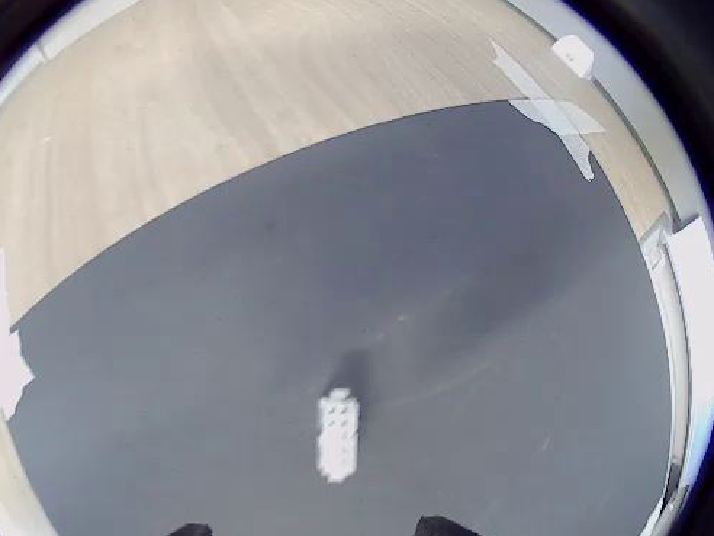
1. I want to know how far the white terminal at (340, 410) is from the camera.
about 13 cm
